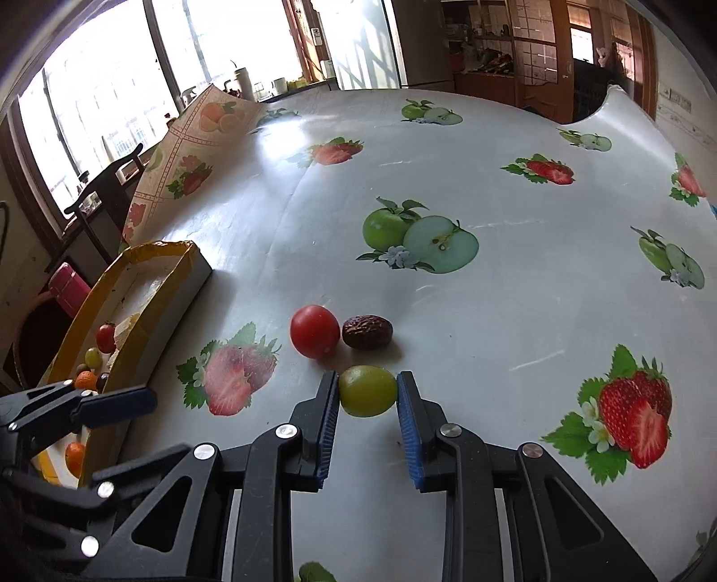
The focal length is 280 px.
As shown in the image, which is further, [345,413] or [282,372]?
[282,372]

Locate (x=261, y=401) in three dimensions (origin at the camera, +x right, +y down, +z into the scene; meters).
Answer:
(-0.062, 0.058, 0.151)

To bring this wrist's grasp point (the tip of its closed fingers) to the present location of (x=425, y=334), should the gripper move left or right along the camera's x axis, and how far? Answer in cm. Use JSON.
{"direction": "right", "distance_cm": 3.4}

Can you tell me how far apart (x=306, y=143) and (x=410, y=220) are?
0.216m

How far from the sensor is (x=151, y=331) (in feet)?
0.577

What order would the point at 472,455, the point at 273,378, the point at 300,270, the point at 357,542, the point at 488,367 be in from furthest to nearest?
the point at 300,270 → the point at 273,378 → the point at 488,367 → the point at 357,542 → the point at 472,455

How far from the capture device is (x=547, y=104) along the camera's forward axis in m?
1.270

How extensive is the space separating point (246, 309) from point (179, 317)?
0.074m

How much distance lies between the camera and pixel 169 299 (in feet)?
0.634

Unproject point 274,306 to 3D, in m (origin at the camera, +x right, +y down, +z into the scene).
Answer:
(-0.065, 0.001, 0.194)

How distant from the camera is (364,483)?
0.360 ft

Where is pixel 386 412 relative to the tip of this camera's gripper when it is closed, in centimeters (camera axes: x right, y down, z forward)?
(1.0, 1.7, 0.3)

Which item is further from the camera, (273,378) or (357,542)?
(273,378)

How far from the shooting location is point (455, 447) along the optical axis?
0.067 m

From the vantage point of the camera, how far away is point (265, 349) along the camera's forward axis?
0.175m

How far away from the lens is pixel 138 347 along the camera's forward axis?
0.535 feet

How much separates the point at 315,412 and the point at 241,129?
503 mm

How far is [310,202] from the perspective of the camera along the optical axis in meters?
0.249

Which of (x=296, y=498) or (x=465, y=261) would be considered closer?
(x=296, y=498)

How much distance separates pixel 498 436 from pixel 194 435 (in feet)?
0.592

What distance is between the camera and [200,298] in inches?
8.80

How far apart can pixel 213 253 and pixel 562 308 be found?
0.308 m

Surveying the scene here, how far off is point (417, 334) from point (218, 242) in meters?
0.230

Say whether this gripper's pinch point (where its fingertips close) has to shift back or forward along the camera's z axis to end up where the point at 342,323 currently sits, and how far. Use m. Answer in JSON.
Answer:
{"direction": "forward", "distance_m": 0.044}

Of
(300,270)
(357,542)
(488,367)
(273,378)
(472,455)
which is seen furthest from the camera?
(300,270)

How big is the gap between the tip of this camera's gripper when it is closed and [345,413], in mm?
23

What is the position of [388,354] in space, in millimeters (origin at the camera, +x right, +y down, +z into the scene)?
(14, 27, 153)
